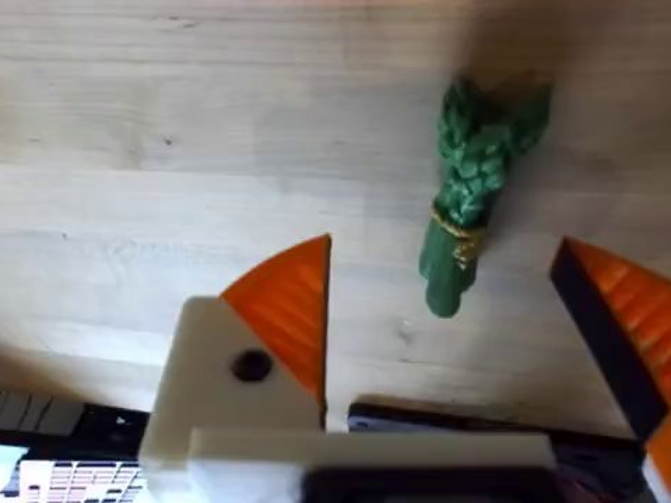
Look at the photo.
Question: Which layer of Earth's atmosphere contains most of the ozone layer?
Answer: The stratosphere

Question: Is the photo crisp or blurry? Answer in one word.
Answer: Blurry

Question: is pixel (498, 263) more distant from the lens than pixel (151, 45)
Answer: yes

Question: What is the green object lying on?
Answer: The green object is lying on a light wooden surface.

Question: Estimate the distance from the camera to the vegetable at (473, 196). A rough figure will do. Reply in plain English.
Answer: The vegetable at (473, 196) sits about 173mm away.

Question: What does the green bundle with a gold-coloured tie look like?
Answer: A bunch of asparagus

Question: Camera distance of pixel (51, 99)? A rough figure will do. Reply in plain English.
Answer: I'd estimate 211mm.

